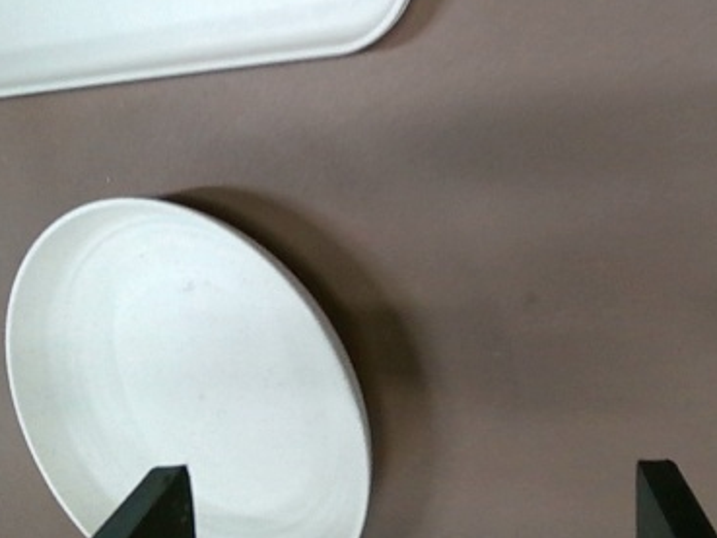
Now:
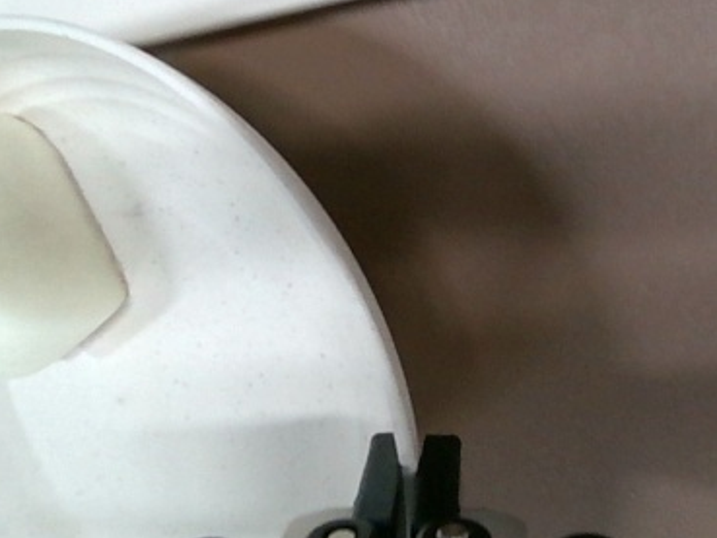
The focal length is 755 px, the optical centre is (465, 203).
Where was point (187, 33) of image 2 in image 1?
[161, 73]
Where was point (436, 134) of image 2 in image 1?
[316, 147]
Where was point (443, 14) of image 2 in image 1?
[320, 74]
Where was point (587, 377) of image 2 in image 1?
[404, 298]
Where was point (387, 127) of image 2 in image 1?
[287, 140]
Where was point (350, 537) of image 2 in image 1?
on the gripper
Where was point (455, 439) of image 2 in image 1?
on the gripper
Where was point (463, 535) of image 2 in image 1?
on the gripper
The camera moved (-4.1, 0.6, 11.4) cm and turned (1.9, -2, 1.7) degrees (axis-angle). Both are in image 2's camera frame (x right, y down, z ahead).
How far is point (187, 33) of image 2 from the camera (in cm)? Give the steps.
Same point in image 1: (161, 73)
Lens distortion: small
Without the rotation = (161, 73) rotated by (-1.9, 2, -1.7) degrees = (189, 109)
Parallax in y = 109 - 33 = 76 px
Pixels from centre = 109 - 203 = -94 px
Depth = (focal length * move down - pixels from centre * move ahead) / parallax = (755 * 0.6 - (-94) * 11.4) / 76 = (453 - (-1071.6)) / 76 = 1524.6 / 76 = 20.1 cm
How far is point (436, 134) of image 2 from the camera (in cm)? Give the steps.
Same point in image 1: (316, 147)
Lens distortion: small
Without the rotation = (316, 147) rotated by (-1.9, 2, -1.7) degrees = (342, 176)
Parallax in x = 342 - 436 = -94 px
Pixels from centre = 342 - 465 = -123 px
Depth = (focal length * move right - pixels from centre * move ahead) / parallax = (755 * (-4.1) - (-123) * 11.4) / (-94) = (-3095.5 - (-1402.2)) / (-94) = -1693.3 / (-94) = 18.0 cm
